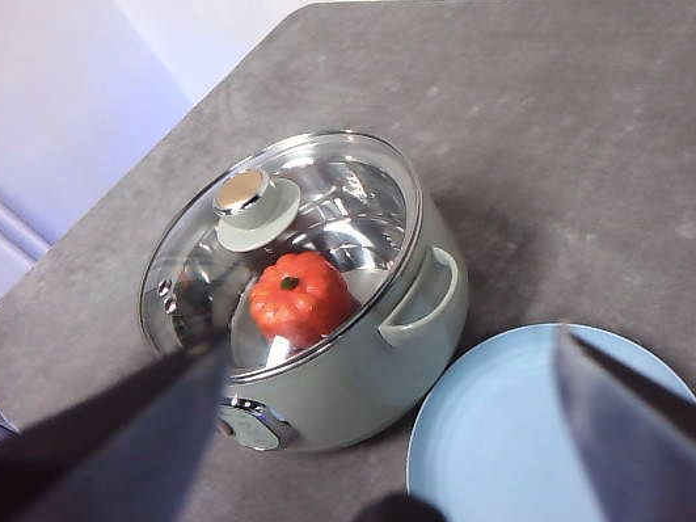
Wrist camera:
Q: What's the sideways correction so the jaws line up with the blue plate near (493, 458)? Report lengths in cm.
A: In the left-right direction, the blue plate is displaced from the claw by 7.3 centimetres right.
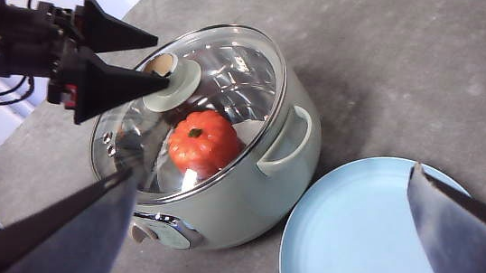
Q: What's the sideways correction so the jaws line up with the blue plate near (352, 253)? Report lengths in cm.
A: In the left-right direction, the blue plate is displaced from the claw by 8.1 centimetres right.
